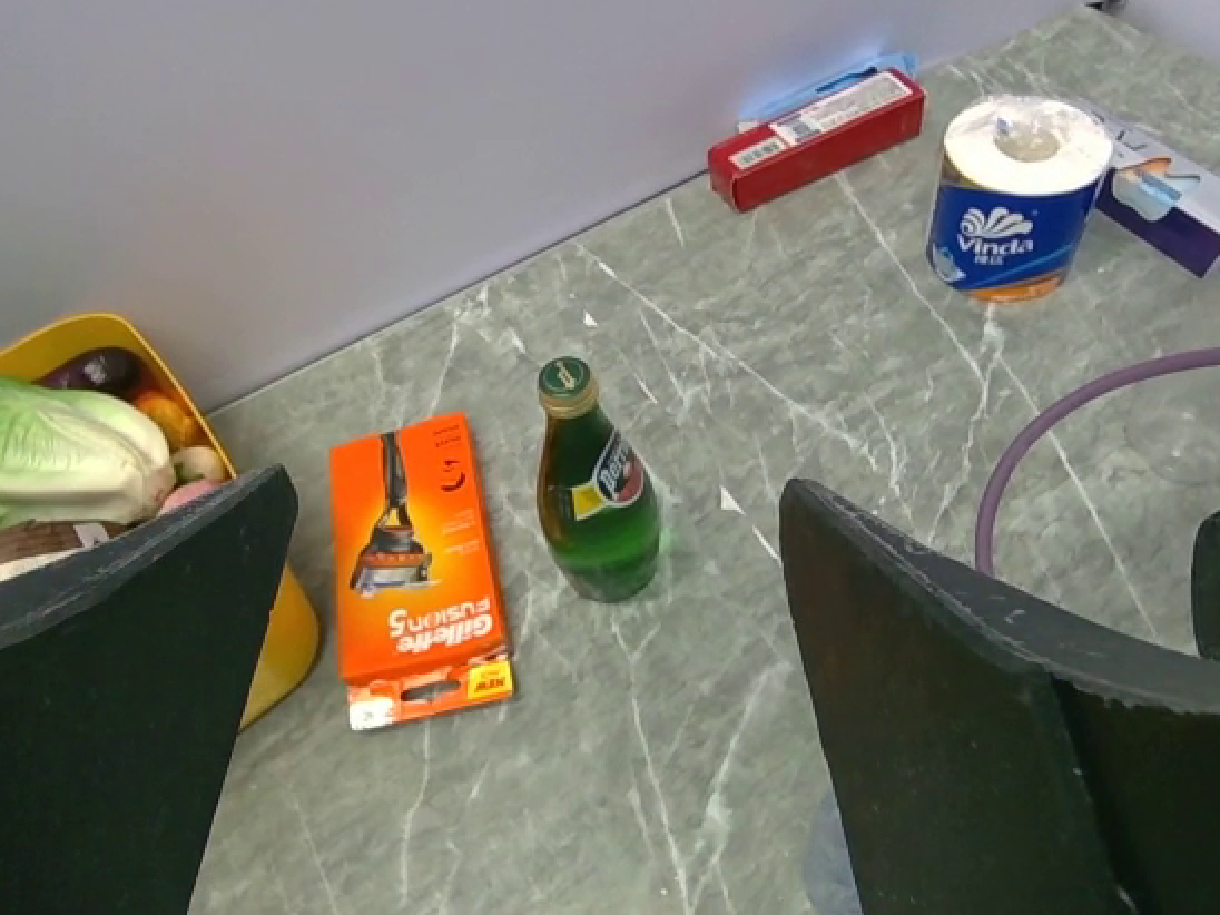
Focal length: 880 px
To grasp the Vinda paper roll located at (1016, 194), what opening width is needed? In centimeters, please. 9.8cm
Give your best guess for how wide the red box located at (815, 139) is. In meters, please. 0.062m
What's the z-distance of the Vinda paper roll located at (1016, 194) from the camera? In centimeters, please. 56.2cm
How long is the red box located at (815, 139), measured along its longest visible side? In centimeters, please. 19.2cm
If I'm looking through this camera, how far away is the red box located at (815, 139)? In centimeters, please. 71.8cm
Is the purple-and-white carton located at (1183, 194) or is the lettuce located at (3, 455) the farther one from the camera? the purple-and-white carton
